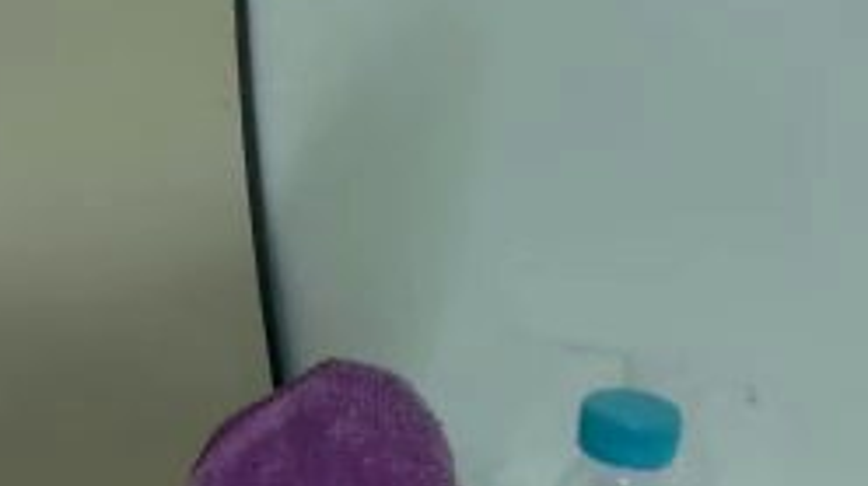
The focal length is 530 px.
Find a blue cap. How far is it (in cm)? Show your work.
Pixel: (631, 431)
Endpoints: (578, 423), (679, 434)
Span in the image = √((679 − 578)² + (434 − 423)²) = 102 px
Real span ≈ 3.0 cm
Distance from the camera = focal length × real span / span in the image = 530 × 3.0 / 102 = 15.6 cm
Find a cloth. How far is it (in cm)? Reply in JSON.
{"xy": [344, 449], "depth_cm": 11.0}
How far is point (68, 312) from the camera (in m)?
0.468
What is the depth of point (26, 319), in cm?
44.0
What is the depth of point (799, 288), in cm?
28.0
